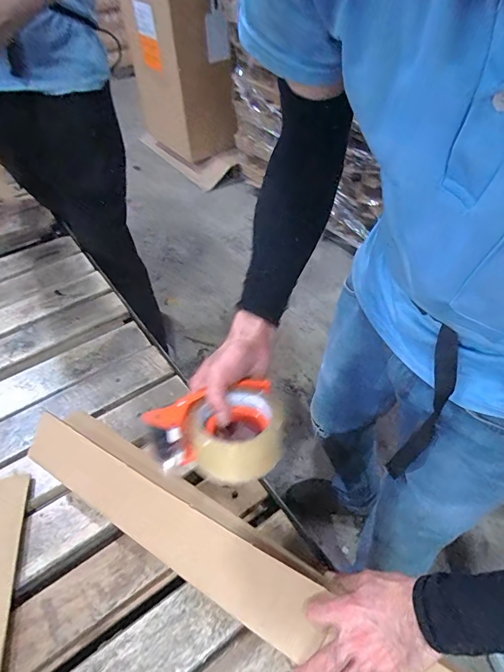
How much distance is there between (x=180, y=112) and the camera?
2.019m

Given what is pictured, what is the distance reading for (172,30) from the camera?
5.695 feet

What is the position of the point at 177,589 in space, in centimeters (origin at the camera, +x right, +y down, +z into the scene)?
(-10.0, 34.0, 53.4)

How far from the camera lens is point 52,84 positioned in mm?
841

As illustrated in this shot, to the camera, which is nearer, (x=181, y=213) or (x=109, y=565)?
(x=109, y=565)

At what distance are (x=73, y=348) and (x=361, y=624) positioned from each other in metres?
0.693

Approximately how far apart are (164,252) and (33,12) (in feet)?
4.098

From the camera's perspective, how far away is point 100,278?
0.959 m

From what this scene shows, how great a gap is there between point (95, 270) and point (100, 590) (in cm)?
69.4

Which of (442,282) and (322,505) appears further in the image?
(322,505)

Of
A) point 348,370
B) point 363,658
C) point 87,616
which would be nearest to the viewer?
point 363,658

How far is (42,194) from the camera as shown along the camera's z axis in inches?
42.76

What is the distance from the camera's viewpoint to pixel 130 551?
21.86 inches

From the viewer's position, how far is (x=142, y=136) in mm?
2345

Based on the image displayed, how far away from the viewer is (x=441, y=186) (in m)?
0.248

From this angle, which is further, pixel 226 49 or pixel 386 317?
pixel 226 49

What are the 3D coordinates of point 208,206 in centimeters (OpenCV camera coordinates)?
(-23.5, -70.4, 215.7)

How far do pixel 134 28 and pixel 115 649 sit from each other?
7.721ft

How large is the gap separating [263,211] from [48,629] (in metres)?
0.582

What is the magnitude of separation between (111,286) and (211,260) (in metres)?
0.987

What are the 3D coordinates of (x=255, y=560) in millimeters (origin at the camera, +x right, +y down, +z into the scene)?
(4, 261, 463)

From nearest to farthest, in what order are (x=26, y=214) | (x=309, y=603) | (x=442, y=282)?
(x=442, y=282)
(x=309, y=603)
(x=26, y=214)

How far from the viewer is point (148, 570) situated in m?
0.543
